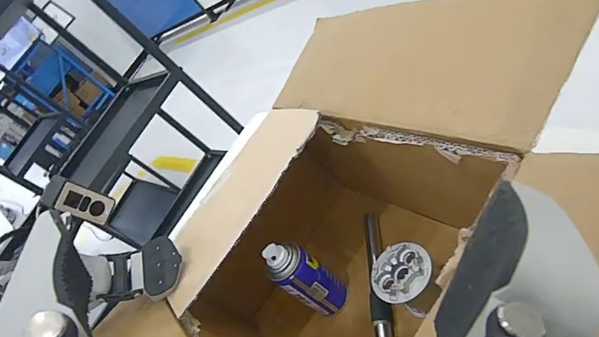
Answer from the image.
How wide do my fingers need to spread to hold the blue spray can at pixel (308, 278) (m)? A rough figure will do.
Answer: It measures about 0.04 m.
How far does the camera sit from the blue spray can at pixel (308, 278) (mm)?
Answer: The camera is 421 mm from the blue spray can at pixel (308, 278).
